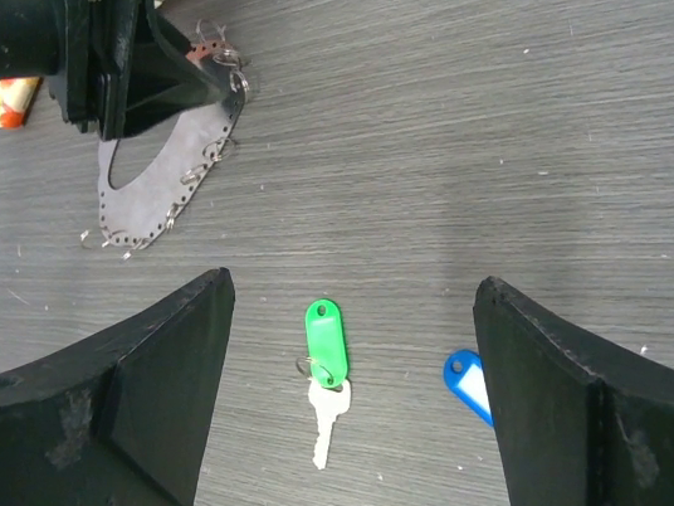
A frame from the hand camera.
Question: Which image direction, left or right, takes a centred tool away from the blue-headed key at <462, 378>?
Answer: left

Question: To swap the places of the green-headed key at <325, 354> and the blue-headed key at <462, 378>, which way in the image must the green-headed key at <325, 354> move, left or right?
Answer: right

